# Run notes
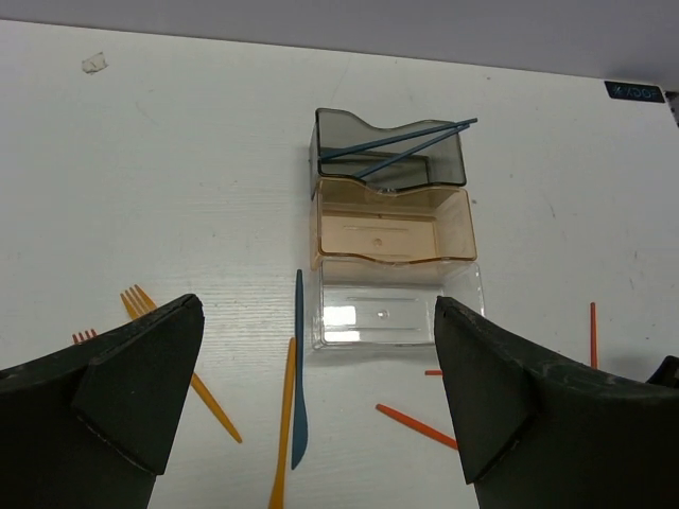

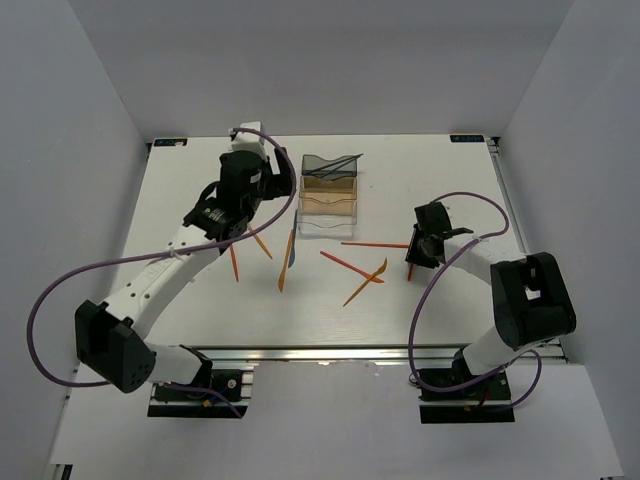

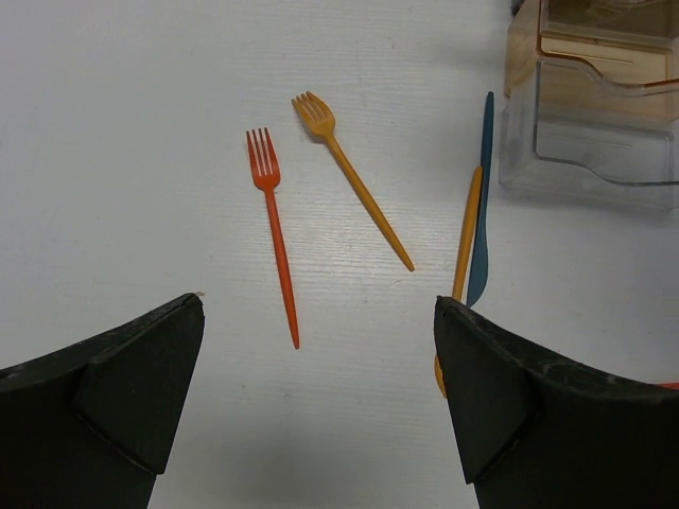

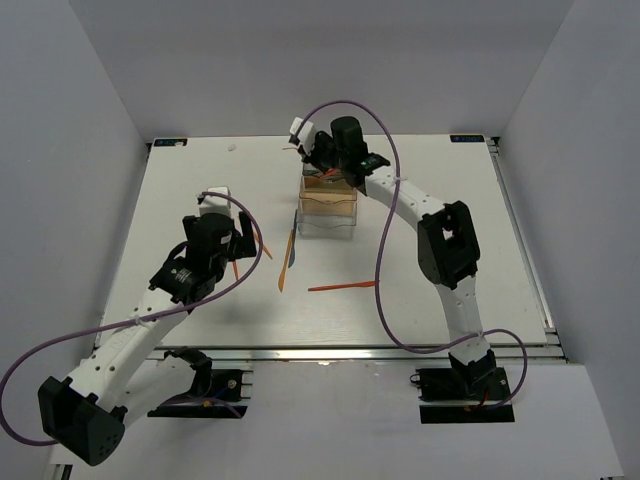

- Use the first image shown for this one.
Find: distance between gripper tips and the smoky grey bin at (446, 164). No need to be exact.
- I estimate 0.38 m.
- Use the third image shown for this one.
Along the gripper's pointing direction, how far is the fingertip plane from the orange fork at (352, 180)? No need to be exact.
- Around 0.19 m to go.
